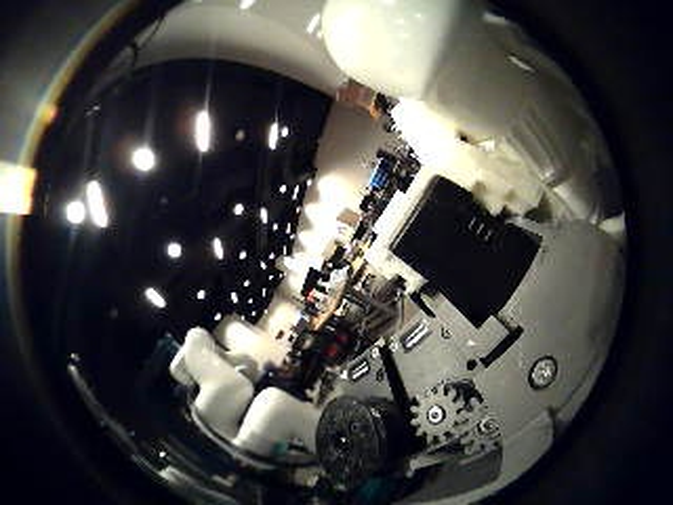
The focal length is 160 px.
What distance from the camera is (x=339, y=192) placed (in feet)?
19.928

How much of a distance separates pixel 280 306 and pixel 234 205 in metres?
5.687

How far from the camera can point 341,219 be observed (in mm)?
5848

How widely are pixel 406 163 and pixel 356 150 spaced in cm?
219.6

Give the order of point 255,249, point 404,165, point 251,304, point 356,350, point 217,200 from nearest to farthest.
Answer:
point 356,350 → point 217,200 → point 404,165 → point 255,249 → point 251,304

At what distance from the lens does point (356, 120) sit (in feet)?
15.225

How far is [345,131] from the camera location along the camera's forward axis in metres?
4.950

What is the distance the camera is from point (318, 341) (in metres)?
2.221

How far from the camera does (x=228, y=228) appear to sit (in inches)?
154.22

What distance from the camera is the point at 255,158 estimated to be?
3.583 metres

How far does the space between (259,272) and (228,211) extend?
11.941ft

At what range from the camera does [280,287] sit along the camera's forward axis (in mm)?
8515

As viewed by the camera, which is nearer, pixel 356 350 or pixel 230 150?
pixel 356 350

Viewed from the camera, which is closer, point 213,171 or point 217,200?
point 213,171

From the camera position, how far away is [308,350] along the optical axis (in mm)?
2307

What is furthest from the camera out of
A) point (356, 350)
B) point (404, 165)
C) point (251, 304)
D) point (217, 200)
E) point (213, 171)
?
point (251, 304)

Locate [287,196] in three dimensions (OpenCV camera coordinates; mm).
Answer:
(-1865, -2058, 5891)

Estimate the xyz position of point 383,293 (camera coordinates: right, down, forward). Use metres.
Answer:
(0.813, 0.733, 2.567)

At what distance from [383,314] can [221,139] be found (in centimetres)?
442.8

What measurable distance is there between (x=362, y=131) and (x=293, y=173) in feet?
9.507

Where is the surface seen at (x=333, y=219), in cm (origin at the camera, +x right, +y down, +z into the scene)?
(-7.8, -125.2, 663.5)

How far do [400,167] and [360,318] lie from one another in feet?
12.760

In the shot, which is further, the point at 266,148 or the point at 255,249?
the point at 255,249
